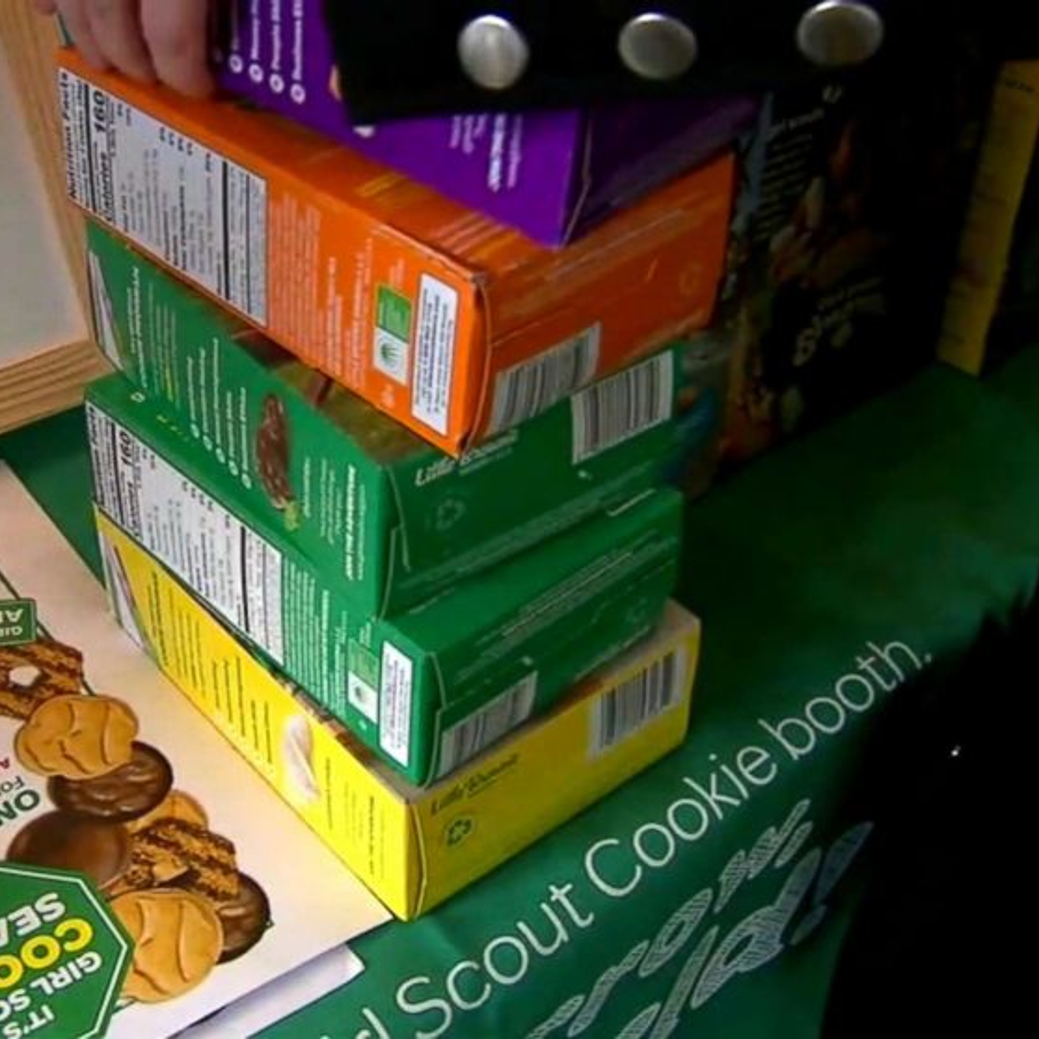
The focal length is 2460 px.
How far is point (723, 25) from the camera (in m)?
0.63
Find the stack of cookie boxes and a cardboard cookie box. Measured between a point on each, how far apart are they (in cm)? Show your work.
Stack of cookie boxes: pixel (391, 468), depth ≈ 72.9 cm
Cardboard cookie box: pixel (388, 257), depth ≈ 70.8 cm
Offset across the image ≈ 6.0 cm
Depth offset = 72.9 - 70.8 = 2.1 cm
Total distance = sqrt(offset across the image^2 + depth offset^2) = sqrt(6.0^2 + 2.1^2) = 6.4 cm
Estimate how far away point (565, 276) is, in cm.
70.7
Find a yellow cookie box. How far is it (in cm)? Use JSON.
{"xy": [382, 801], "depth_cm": 78.8}
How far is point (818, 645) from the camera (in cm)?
92.1
